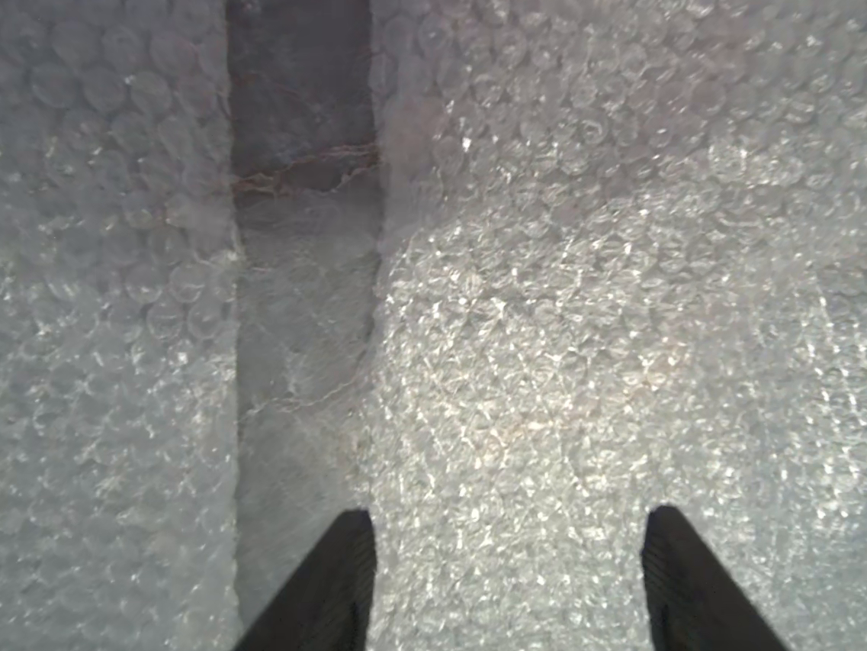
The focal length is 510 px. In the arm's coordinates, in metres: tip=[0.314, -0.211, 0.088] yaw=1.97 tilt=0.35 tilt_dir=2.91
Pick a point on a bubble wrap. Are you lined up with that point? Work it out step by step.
Bubble wrap: pixel (1, 466)
Going straight down, the gripper lands at: (449, 371)
Gap right in the picture ≈ -0.128 m
Gap up in the picture ≈ -0.015 m
Picture right, in the arm's axes = (cos(yaw), sin(yaw)) = (cos(1.97), sin(1.97)) = (-0.389, 0.921)
Picture up, in the arm's axes = (-sin(yaw), cos(yaw)) = (-0.921, -0.389)
Move = gap right * picture right + gap up * picture up = -0.128 * (-0.389, 0.921) + (-0.015) * (-0.921, -0.389) = (0.064, -0.112) m
Goal = tip + move = (0.314, -0.211) + (0.064, -0.112) = (0.378, -0.323) m
Distance to move = sqrt(0.064^2 + (-0.112)^2) = 0.129 m
Lined up (within 0.02 m)? 0.129 >= 0.02, so no
